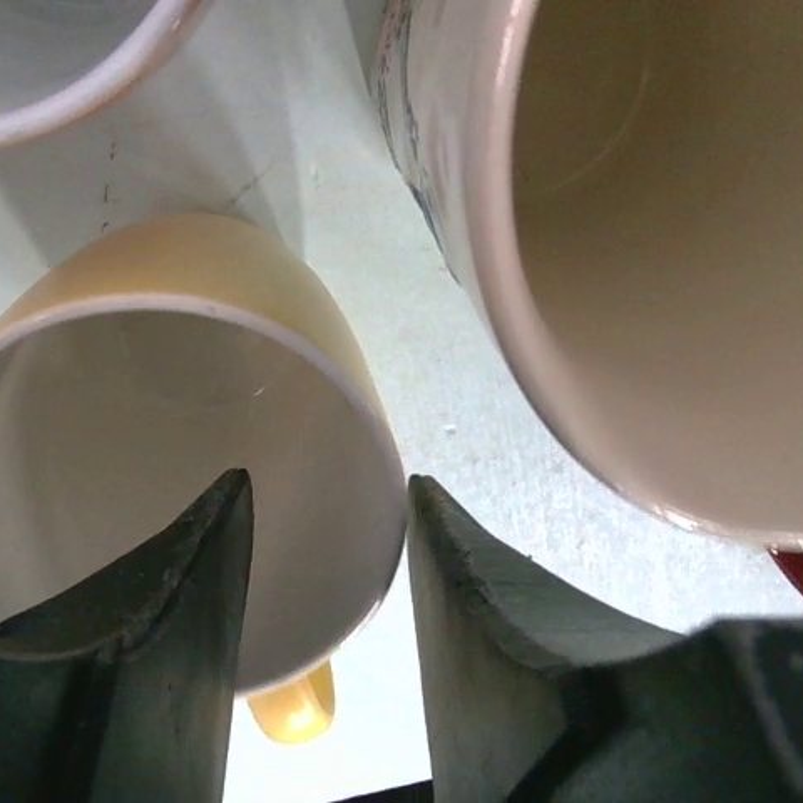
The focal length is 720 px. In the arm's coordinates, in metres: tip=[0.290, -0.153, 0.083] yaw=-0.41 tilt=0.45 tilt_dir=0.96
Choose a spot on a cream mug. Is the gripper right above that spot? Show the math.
Cream mug: pixel (166, 368)
Spot straight below the gripper: (324, 467)
Error right in the image: about -0.039 m
Error up in the image: about 0.003 m
Image right, in the arm's axes = (cos(yaw), sin(yaw)) = (cos(-0.41), sin(-0.41)) = (0.917, -0.399)
Image up, in the arm's axes = (-sin(yaw), cos(yaw)) = (0.399, 0.917)
Move = error right * image right + error up * image up = -0.039 * (0.917, -0.399) + 0.003 * (0.399, 0.917) = (-0.035, 0.018) m
Target = tip + move = (0.290, -0.153) + (-0.035, 0.018) = (0.255, -0.135) m
Distance to move = sqrt((-0.035)^2 + 0.018^2) = 0.039 m
Lined up (within 0.02 m)? 0.039 >= 0.02, so no
